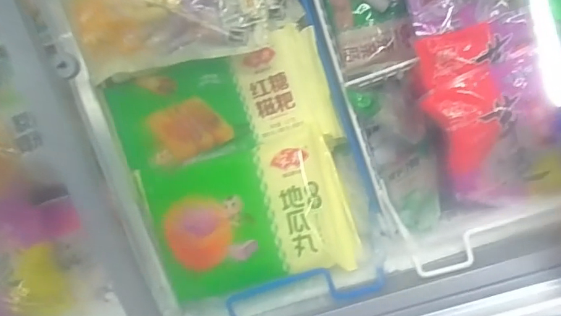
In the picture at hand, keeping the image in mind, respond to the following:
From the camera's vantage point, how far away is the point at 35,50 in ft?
1.552

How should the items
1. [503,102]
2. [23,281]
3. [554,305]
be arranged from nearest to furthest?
1. [554,305]
2. [503,102]
3. [23,281]

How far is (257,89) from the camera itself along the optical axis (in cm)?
57.9

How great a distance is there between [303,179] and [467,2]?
0.302 m

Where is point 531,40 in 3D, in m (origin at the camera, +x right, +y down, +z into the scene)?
(0.294, -0.138, 0.510)

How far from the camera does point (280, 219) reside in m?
0.505

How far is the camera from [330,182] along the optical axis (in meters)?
0.522

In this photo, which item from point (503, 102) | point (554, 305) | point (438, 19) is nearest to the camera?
point (554, 305)

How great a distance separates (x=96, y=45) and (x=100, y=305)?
32.7cm

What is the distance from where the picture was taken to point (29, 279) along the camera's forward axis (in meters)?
0.650

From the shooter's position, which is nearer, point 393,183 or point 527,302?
point 527,302

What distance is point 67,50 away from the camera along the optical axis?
21.32 inches

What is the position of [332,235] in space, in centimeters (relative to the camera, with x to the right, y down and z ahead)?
(6.0, 8.9, 50.9)

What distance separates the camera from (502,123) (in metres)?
0.502

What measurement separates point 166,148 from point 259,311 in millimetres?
240

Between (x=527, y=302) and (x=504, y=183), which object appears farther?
(x=504, y=183)

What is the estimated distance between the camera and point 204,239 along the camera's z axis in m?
0.535

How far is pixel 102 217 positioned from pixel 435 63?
429 millimetres

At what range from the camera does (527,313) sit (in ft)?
1.435

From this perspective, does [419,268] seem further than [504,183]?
No

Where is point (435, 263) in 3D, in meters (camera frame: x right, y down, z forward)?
(0.171, 0.116, 0.475)

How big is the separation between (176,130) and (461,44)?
0.371 m

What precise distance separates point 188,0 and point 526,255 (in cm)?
46.2
